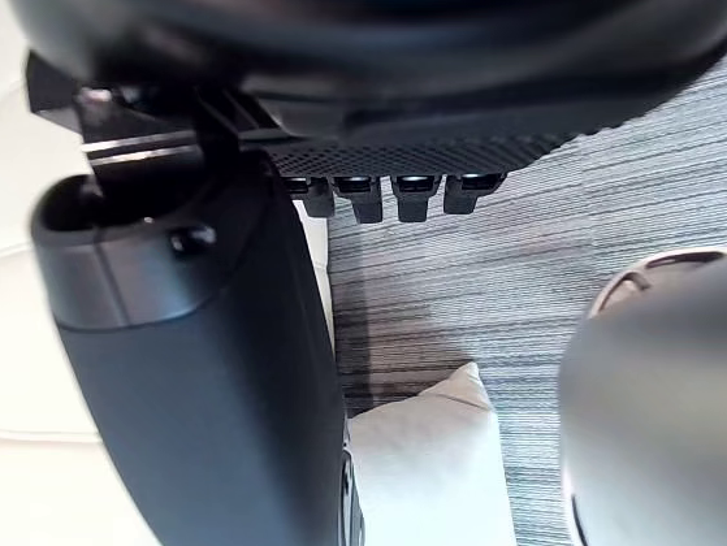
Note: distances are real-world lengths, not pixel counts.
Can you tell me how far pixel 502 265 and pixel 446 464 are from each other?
295 mm

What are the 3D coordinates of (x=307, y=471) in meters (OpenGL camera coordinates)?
(-0.008, -0.030, -0.061)

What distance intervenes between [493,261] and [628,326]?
1.778 ft

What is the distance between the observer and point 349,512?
0.271 feet

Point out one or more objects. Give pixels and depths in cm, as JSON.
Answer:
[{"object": "white cushion", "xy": [428, 477], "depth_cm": 42.4}]

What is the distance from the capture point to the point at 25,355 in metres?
0.413

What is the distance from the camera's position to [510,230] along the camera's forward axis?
0.591 m

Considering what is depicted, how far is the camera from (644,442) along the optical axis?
0.064m

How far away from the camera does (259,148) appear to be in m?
0.065

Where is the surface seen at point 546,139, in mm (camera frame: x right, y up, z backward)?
(32, 23, -68)

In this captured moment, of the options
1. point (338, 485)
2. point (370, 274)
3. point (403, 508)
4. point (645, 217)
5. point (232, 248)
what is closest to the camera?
point (232, 248)

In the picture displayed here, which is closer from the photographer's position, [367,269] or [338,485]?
[338,485]

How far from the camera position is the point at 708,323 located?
62 mm

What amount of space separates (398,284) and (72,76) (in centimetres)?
63.2

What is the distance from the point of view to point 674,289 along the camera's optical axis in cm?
7.3

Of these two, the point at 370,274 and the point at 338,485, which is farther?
the point at 370,274

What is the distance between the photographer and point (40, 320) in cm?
41.1

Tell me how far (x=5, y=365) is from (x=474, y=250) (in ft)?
1.984
